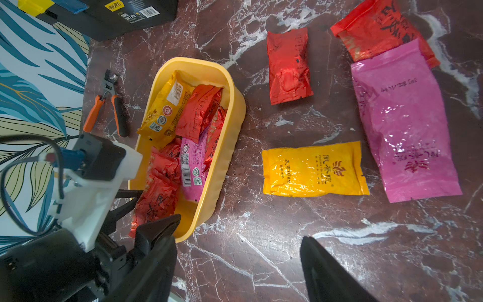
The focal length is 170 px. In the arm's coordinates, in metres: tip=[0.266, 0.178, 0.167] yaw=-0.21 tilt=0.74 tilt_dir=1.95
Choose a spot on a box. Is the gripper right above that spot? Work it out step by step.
Box: pixel (229, 146)
Going straight down, the gripper lands at: (289, 202)
Offset right in the picture ≈ -0.078 m
Offset up in the picture ≈ 0.073 m
Picture right, in the arm's axes = (cos(yaw), sin(yaw)) = (cos(-0.21), sin(-0.21)) = (0.978, -0.208)
Picture up, in the arm's axes = (-sin(yaw), cos(yaw)) = (0.208, 0.978)
Move = offset right * picture right + offset up * picture up = -0.078 * (0.978, -0.208) + 0.073 * (0.208, 0.978) = (-0.061, 0.088) m
Target = tip + move = (0.266, 0.178) + (-0.061, 0.088) = (0.205, 0.266) m
Length of the move = sqrt((-0.061)^2 + 0.088^2) = 0.107 m
Lined up (within 0.02 m)? 0.107 >= 0.02, so no
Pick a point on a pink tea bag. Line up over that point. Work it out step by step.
Pink tea bag: pixel (402, 125)
Going straight down, the gripper lands at: (289, 202)
Offset right in the picture ≈ 0.112 m
Offset up in the picture ≈ 0.080 m
Picture right, in the arm's axes = (cos(yaw), sin(yaw)) = (cos(-0.21), sin(-0.21)) = (0.978, -0.208)
Picture up, in the arm's axes = (-sin(yaw), cos(yaw)) = (0.208, 0.978)
Move = offset right * picture right + offset up * picture up = 0.112 * (0.978, -0.208) + 0.080 * (0.208, 0.978) = (0.126, 0.055) m
Target = tip + move = (0.266, 0.178) + (0.126, 0.055) = (0.392, 0.233) m
Length of the move = sqrt(0.126^2 + 0.055^2) = 0.137 m
Lined up already (within 0.02 m)? 0.137 >= 0.02, so no
